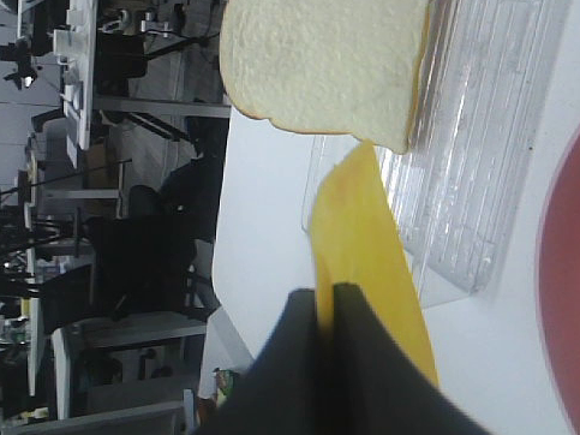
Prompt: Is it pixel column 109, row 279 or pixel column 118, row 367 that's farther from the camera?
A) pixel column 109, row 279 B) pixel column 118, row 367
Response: B

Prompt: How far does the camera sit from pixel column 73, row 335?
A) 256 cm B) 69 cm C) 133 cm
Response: A

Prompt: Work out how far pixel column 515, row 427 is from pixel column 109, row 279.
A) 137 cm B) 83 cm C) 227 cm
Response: C

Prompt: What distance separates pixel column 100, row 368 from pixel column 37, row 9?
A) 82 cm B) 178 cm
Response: B

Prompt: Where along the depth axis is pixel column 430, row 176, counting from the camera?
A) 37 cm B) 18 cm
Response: A

